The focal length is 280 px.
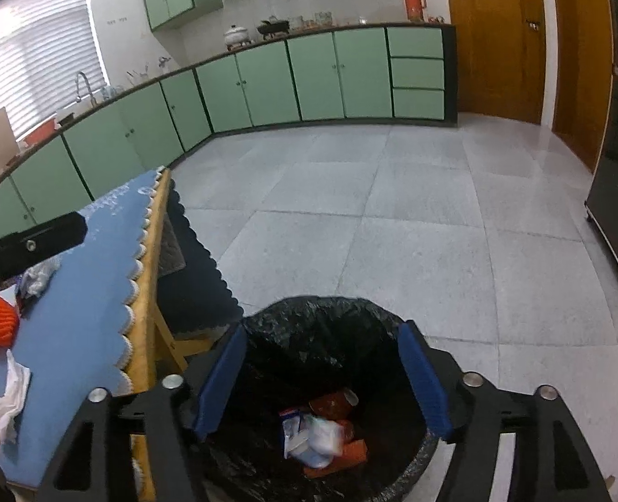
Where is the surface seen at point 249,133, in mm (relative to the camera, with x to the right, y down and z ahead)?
(-529, -1032, 2288)

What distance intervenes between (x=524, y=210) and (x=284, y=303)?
3.668 ft

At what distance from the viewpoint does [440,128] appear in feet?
5.600

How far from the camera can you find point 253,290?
0.910 metres

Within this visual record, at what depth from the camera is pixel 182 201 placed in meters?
1.541

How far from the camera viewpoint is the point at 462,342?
62.8 centimetres

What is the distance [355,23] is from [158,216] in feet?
8.018

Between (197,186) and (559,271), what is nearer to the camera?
(559,271)

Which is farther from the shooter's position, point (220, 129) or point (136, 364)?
point (220, 129)

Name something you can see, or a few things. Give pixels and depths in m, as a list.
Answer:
- dark cloth (194, 274): 0.681 m
- black bag (322, 333): 0.437 m

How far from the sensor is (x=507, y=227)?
891mm

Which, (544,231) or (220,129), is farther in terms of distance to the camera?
(220,129)

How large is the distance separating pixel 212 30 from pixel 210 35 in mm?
60

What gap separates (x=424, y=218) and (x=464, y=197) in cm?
25.7

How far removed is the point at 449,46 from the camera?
1297mm

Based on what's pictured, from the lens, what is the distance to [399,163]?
1386 mm

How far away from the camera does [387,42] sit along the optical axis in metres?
1.439

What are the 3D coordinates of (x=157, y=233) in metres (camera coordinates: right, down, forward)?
(-0.205, -0.023, 0.340)
